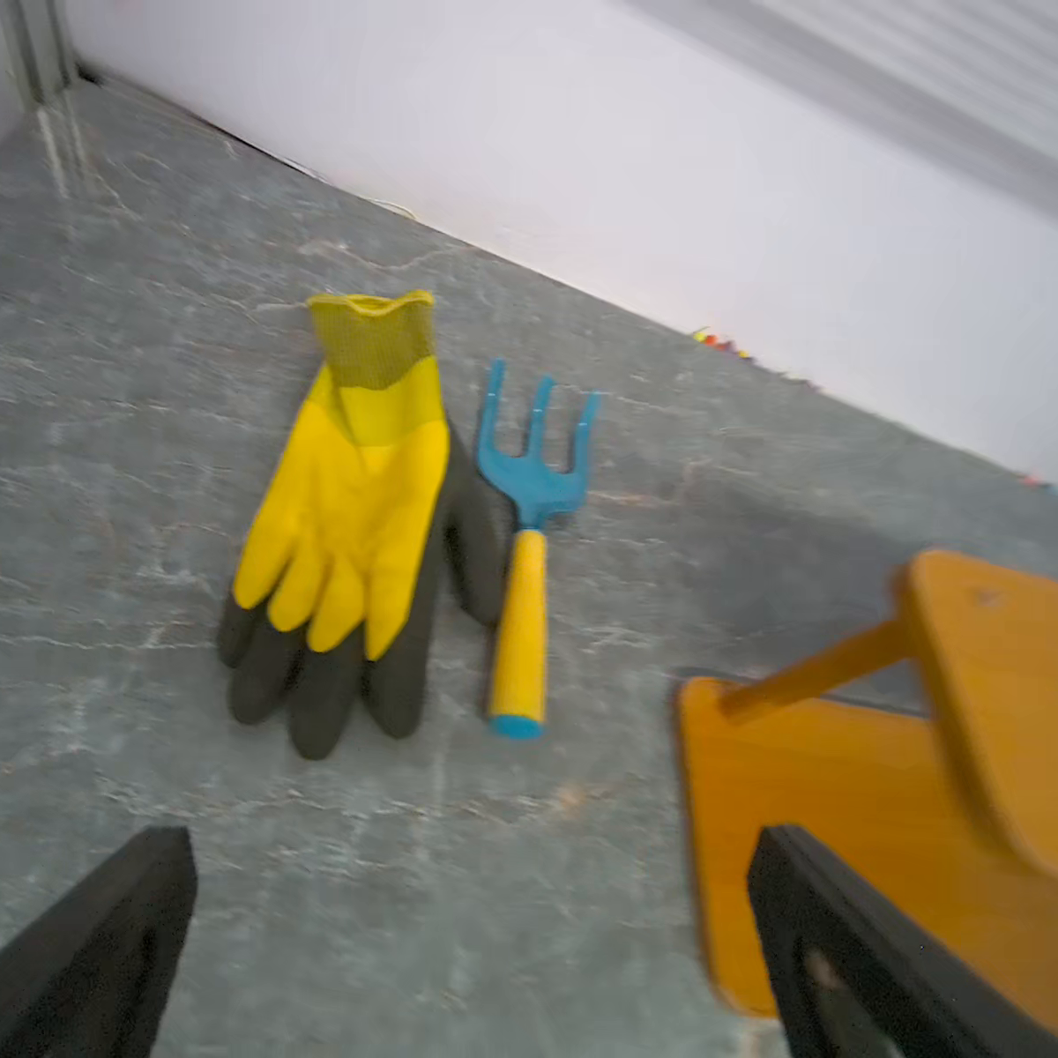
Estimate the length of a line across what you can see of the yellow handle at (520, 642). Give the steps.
Actual size ~ 10.1 cm
Edge pixels: (515, 737), (527, 529)
Size in pixels = sqrt((527 - 515)**2 + (737 - 529)**2) = 208 px
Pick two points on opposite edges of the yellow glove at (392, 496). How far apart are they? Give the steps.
Actual size ~ 20.4 cm
Edge pixels: (322, 756), (433, 347)
Size in pixels = sqrt((433 - 322)**2 + (756 - 347)**2) = 424 px
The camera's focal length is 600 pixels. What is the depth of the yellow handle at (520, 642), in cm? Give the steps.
Depth = focal length * actual size / size in pixels = 600 * 10.1 / 208 = 29.1 cm
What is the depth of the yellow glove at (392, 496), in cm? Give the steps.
Depth = focal length * actual size / size in pixels = 600 * 20.4 / 424 = 28.9 cm
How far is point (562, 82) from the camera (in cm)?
41.6
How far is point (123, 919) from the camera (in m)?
0.080
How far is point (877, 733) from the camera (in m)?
0.337
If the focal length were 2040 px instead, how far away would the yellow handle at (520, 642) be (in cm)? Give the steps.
Depth = focal length * actual size / size in pixels = 2040 * 10.1 / 208 = 99.1 cm
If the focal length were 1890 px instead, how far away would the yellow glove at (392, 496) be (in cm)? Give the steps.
Depth = focal length * actual size / size in pixels = 1890 * 20.4 / 424 = 90.9 cm
